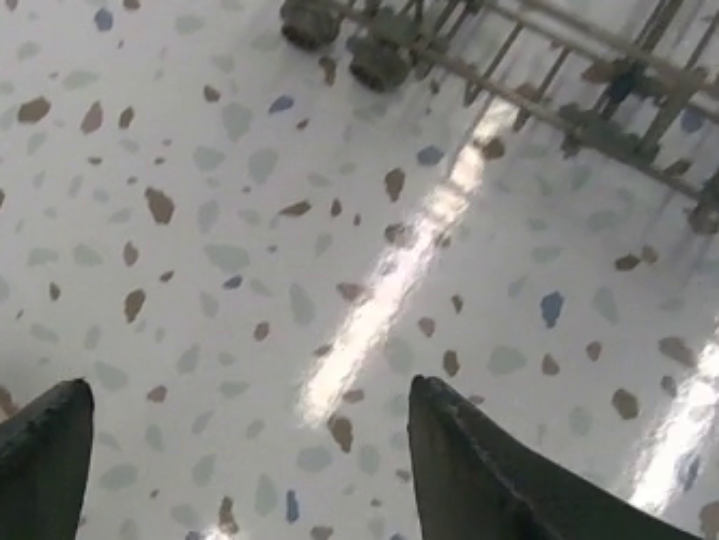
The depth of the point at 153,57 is 0.496 meters.
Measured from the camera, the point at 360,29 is 0.497 meters away.
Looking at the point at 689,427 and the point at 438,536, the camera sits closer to the point at 438,536.
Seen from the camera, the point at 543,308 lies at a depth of 0.454 meters.
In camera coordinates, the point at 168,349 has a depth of 0.454 meters.
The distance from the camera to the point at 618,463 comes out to 0.435 meters.
